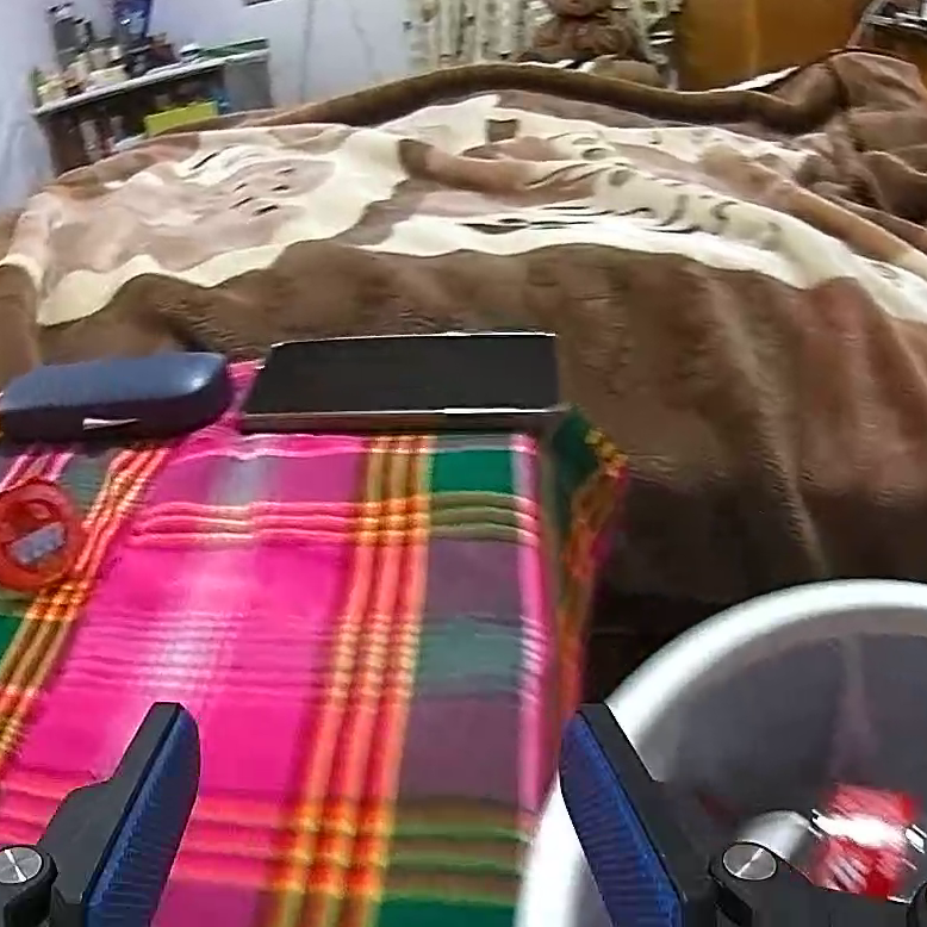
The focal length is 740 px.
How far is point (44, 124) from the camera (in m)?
2.061
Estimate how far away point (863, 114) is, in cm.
89.5
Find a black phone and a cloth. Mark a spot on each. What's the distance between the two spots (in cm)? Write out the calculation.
Black phone: pixel (399, 379), depth ≈ 35.8 cm
Cloth: pixel (366, 615), depth ≈ 25.2 cm
Offset across the image ≈ 10.6 cm
Depth offset = 35.8 - 25.2 = 10.6 cm
Total distance = sqrt(offset across the image^2 + depth offset^2) = sqrt(10.6^2 + 10.6^2) = 15.0 cm
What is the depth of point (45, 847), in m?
0.079
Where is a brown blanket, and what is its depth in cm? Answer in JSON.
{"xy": [850, 352], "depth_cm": 47.2}
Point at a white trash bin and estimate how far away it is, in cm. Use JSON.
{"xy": [723, 707], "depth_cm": 21.8}
